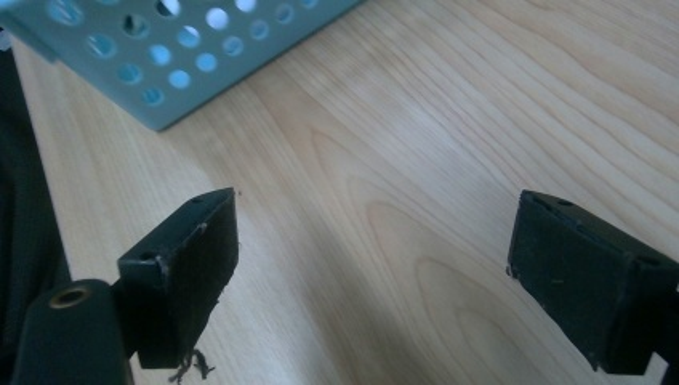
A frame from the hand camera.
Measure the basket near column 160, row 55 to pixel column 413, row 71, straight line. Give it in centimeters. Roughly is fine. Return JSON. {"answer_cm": 11}
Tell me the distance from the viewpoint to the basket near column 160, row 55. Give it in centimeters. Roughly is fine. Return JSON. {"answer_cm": 15}
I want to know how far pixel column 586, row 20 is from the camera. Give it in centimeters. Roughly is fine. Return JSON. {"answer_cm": 16}
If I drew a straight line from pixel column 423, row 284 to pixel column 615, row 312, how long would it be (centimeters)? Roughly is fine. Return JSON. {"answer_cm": 7}
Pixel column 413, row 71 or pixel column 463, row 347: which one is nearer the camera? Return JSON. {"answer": "pixel column 463, row 347"}
